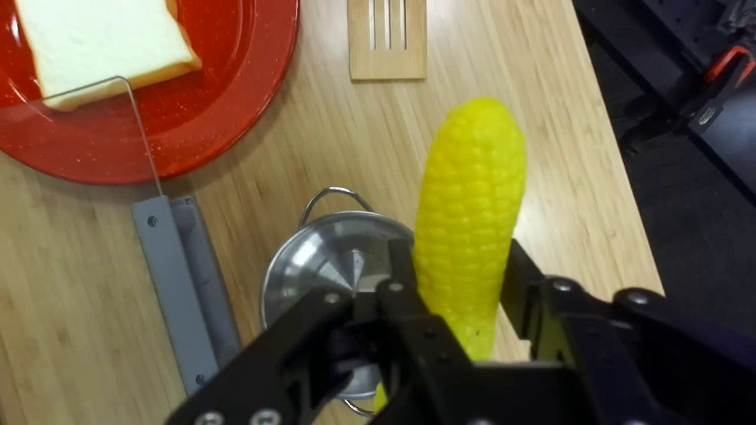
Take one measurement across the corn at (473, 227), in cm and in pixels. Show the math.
Actual size ≈ 3.3 cm
Edge pixels: (416, 215), (512, 235)
Size in pixels = sqrt((512 - 416)^2 + (235 - 215)^2) = 98 px
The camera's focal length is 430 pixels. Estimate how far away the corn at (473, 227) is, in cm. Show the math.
Distance from the camera = focal length * actual size / size in pixels = 430 * 3.3 / 98 = 14.5 cm
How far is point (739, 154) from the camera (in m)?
0.443
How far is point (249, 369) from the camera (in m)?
0.091
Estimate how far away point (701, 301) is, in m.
1.246
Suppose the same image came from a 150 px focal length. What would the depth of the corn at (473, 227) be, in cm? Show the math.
Distance from the camera = focal length * actual size / size in pixels = 150 * 3.3 / 98 = 5.1 cm
